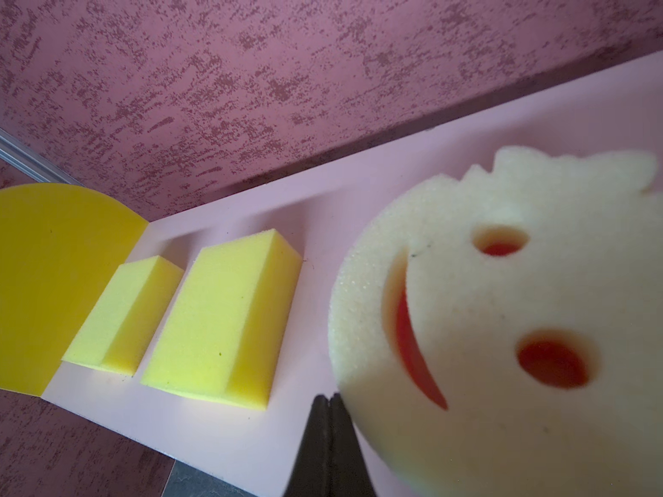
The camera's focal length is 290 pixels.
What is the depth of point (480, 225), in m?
0.10
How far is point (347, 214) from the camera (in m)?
0.19
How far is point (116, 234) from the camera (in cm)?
34.8
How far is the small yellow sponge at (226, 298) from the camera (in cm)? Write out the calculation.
True size ≈ 8.7 cm
Endpoints: (202, 399), (241, 238)
Size in pixels = √((241 − 202)² + (399 − 238)²) = 166 px
Depth = focal length × true size ÷ size in pixels = 290 × 8.7 ÷ 166 = 15.2 cm
